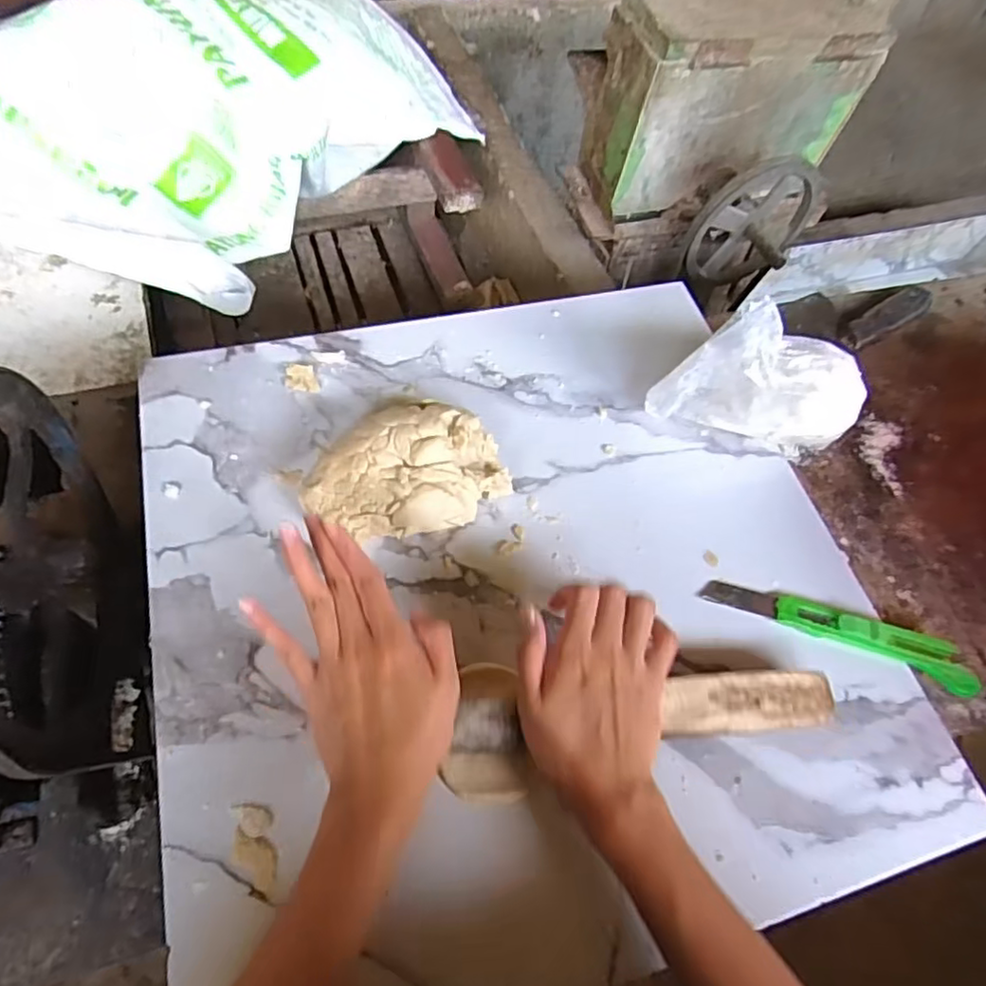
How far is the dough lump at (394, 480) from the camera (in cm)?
45.9
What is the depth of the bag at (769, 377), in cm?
49.1
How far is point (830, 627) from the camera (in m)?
0.452
